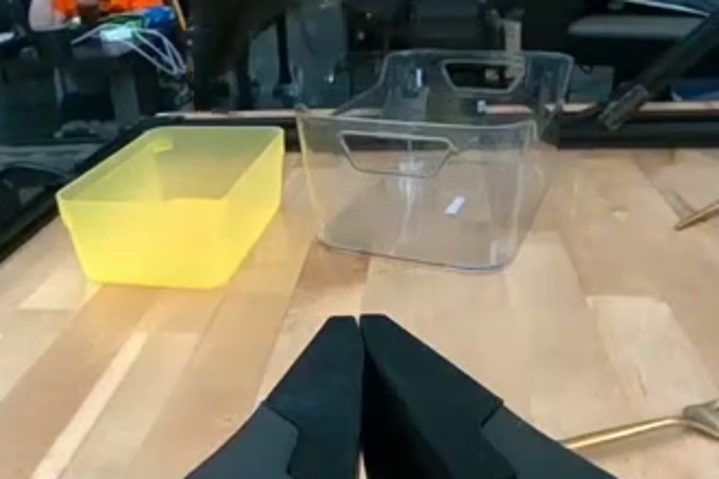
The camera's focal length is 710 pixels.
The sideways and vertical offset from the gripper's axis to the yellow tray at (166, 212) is 9.1 centimeters to the left and 9.9 centimeters down.
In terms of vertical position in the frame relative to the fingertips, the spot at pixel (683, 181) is further up.
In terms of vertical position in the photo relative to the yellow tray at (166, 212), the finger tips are further down.
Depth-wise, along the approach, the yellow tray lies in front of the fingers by 34.5 centimeters.
